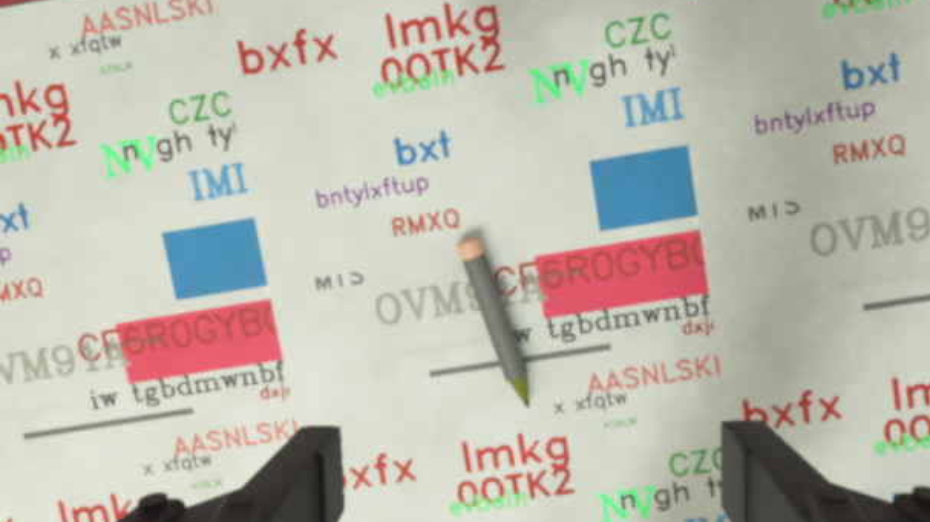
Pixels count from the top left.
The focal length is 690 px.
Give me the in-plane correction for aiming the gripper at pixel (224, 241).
That's 17.7 centimetres to the left and 2.0 centimetres up.

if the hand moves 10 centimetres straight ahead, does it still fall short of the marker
yes

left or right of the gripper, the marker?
That's left.

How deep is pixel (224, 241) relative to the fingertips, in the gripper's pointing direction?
About 24.8 centimetres.

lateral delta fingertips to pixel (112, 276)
Maybe 24.5 centimetres to the left.

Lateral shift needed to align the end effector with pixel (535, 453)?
0.7 centimetres to the right or so.

